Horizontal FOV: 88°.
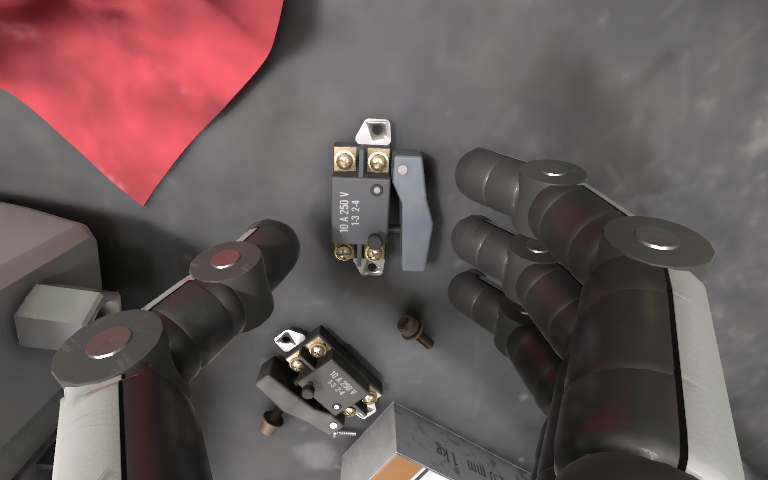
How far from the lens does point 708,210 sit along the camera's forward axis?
0.172 m

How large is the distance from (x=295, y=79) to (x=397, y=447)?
16.3 cm

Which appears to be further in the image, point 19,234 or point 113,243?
point 113,243

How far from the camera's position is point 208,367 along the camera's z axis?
0.650 ft

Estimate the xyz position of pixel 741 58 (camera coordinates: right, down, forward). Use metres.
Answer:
(0.132, -0.067, 0.148)

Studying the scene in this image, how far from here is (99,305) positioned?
121 mm

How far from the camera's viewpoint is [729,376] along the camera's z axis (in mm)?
209

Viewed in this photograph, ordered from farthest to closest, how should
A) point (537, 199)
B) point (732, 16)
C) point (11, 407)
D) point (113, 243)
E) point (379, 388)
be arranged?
point (379, 388)
point (113, 243)
point (732, 16)
point (11, 407)
point (537, 199)

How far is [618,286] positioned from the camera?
6.4 cm

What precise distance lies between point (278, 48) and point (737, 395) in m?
0.282

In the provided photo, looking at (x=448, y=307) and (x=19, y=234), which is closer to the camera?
(x=19, y=234)

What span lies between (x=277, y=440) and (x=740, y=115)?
0.261m

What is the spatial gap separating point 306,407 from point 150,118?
5.54 inches

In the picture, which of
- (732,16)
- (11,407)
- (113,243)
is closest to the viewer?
(11,407)

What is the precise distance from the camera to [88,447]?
0.065 m

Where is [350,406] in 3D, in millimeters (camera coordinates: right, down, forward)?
(-16, 81, 195)

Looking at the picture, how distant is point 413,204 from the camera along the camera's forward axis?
0.496 feet

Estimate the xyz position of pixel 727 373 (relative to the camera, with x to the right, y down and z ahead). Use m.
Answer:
(0.179, 0.069, 0.208)

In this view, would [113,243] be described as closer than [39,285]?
No

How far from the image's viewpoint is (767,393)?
0.214 m

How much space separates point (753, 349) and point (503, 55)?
0.197m

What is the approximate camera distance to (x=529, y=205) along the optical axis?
10.1cm

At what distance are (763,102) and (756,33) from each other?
26mm
